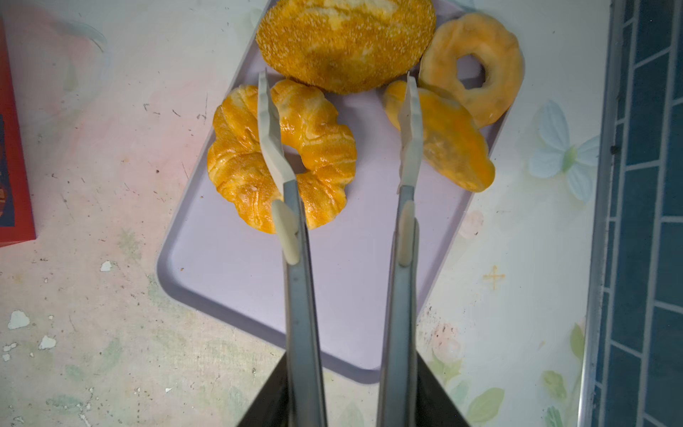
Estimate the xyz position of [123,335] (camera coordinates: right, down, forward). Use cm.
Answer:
(-23.6, 10.9, 25.2)

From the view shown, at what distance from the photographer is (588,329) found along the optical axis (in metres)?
0.288

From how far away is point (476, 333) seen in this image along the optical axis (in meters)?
0.278

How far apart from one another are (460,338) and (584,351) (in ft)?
0.516

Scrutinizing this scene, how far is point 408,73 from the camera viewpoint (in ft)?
0.796

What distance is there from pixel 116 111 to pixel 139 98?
0.027 metres

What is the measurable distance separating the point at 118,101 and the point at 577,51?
50.2 cm

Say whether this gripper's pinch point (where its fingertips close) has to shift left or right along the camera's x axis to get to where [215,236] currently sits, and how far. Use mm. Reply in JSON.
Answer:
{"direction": "left", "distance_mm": 138}

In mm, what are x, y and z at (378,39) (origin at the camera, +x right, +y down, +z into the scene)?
(26, -146, 204)

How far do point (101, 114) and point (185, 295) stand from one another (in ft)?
0.630

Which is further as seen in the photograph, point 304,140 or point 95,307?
point 95,307

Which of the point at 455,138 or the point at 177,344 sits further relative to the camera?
the point at 177,344

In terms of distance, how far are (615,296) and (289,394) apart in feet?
1.496

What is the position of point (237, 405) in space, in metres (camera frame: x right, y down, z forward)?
(-0.121, 0.185, 0.262)

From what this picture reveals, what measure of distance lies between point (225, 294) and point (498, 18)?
16.17 inches

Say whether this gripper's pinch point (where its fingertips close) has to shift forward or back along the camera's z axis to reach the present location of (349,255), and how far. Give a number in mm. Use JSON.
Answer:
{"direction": "forward", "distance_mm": 167}

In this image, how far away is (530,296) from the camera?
281 mm

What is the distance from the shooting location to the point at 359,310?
264 mm

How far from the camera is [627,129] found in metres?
0.321

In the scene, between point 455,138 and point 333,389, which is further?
point 333,389

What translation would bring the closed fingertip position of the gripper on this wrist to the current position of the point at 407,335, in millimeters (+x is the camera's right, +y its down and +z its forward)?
(20, -18, -19)

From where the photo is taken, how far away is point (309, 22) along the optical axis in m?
0.196

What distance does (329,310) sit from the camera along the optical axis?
262 millimetres

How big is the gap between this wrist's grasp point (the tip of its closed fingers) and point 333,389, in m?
0.212

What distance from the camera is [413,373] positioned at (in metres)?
0.076
